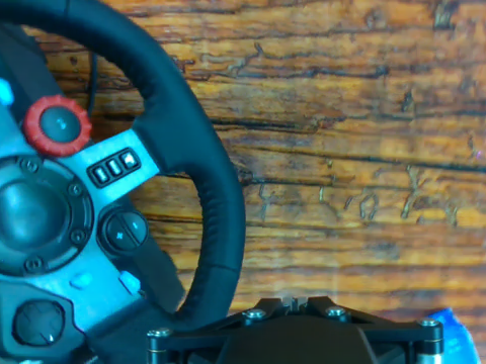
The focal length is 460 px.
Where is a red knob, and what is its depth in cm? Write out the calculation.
Position in the image: (57, 126)
Edge pixels: (47, 154), (68, 99)
Apparent size = √((68 - 47)² + (154 - 99)²) = 59 px
Physical size ≈ 3.5 cm
Distance = focal length × physical size / apparent size = 460 × 3.5 / 59 = 27.3 cm
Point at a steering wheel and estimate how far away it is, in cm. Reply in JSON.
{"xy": [57, 236], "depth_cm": 26.6}
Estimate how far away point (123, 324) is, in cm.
27.9
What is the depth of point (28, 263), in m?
0.25
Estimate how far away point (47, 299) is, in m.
0.26
